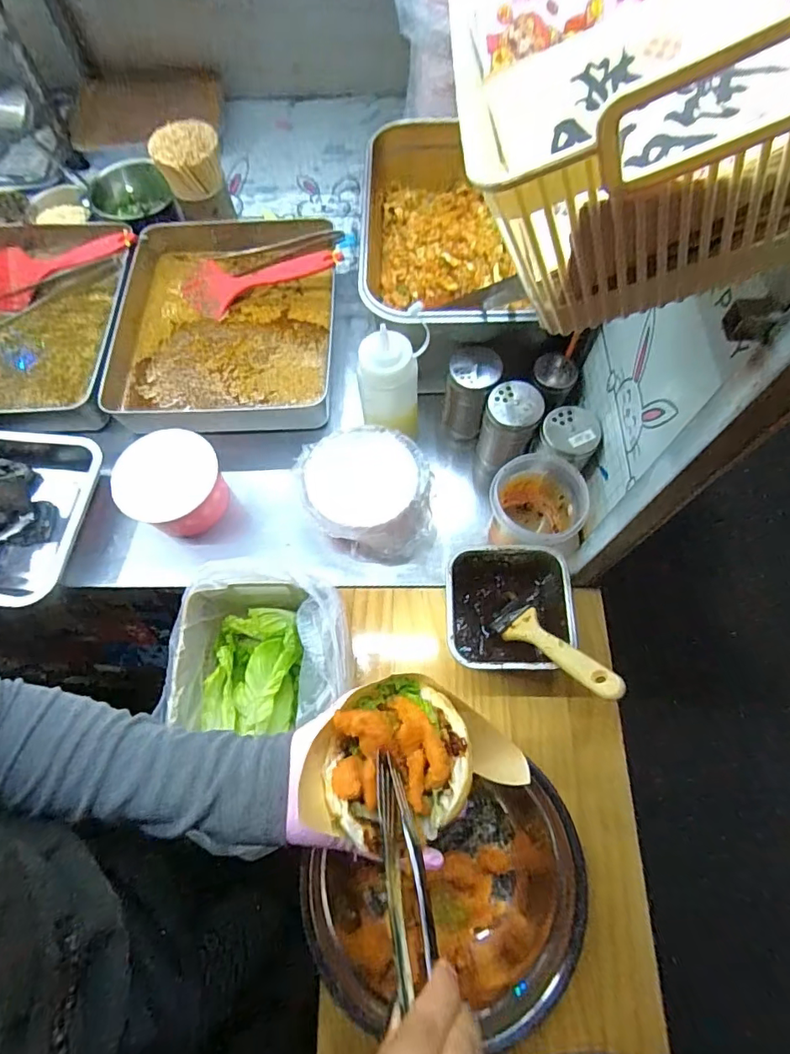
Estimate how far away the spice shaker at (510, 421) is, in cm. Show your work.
Edge pixels: (516, 380), (492, 475)
True span across the line of sight ~ 11.4 cm
Span in the image = sqrt((516 - 492)**2 + (475 - 380)**2) = 98 px
Focal length ~ 510 px
Depth = focal length * true span / span in the image = 510 * 11.4 / 98 = 59.3 cm
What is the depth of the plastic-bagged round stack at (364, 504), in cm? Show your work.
Edge pixels: (366, 426), (367, 560)
True span across the line of sight ~ 15.2 cm
Span in the image = sqrt((367 - 366)**2 + (560 - 426)**2) = 134 px
Depth = focal length * true span / span in the image = 510 * 15.2 / 134 = 57.9 cm
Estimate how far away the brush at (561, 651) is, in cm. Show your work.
Edge pixels: (502, 613), (625, 694)
True span across the line of sight ~ 13.5 cm
Span in the image = sqrt((625 - 502)**2 + (694 - 613)**2) = 147 px
Depth = focal length * true span / span in the image = 510 * 13.5 / 147 = 46.8 cm
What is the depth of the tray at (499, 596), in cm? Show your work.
Edge pixels: (446, 609), (574, 609)
True span across the line of sight ~ 13.1 cm
Span in the image = 574 - 446 = 128 px
Depth = focal length * true span / span in the image = 510 * 13.1 / 128 = 52.2 cm
